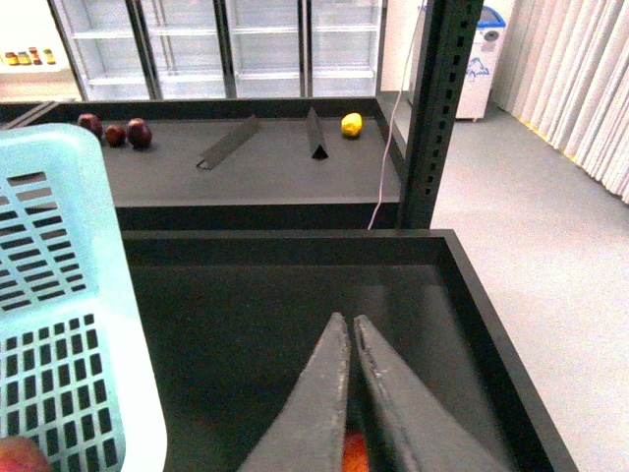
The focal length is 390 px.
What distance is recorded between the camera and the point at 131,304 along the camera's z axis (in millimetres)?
208

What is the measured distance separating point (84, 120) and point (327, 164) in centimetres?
81.0

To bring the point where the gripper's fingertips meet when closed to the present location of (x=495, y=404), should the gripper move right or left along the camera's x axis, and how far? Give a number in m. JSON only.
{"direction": "right", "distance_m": 0.239}

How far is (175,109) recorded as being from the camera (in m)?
1.414

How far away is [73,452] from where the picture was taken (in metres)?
0.311

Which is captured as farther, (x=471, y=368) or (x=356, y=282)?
(x=356, y=282)

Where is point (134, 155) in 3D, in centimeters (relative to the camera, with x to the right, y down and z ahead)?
(-55.4, -26.1, 119.6)

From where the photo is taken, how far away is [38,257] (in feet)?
1.110

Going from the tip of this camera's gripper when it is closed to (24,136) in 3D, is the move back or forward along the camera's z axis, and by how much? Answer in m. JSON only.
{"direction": "forward", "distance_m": 0.180}

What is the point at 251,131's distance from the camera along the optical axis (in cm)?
132.9

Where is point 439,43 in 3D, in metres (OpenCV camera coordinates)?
(0.189, -0.298, 0.587)

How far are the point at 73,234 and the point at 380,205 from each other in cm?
61.0

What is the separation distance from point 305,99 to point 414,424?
4.803 ft

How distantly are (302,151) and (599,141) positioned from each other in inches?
90.89

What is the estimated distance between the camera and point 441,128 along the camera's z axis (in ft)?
2.153

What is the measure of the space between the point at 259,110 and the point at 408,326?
1057 millimetres

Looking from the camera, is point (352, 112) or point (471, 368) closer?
point (471, 368)

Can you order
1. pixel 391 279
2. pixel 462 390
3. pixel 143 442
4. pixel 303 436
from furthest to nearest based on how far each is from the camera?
1. pixel 391 279
2. pixel 462 390
3. pixel 143 442
4. pixel 303 436

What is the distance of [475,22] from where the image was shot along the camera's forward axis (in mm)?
555

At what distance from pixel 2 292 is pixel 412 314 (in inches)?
22.23

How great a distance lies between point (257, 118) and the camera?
143.4 cm

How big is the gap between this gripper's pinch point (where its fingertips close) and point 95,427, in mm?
321

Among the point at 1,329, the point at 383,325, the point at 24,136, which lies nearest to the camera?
the point at 24,136

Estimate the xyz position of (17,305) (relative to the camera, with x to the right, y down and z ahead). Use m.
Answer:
(-0.289, 0.063, 0.376)

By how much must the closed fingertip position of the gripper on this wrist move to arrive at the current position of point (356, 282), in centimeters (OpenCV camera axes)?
(7.1, 5.7, 64.3)

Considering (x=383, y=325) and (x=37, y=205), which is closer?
(x=37, y=205)

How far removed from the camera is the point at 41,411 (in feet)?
1.080
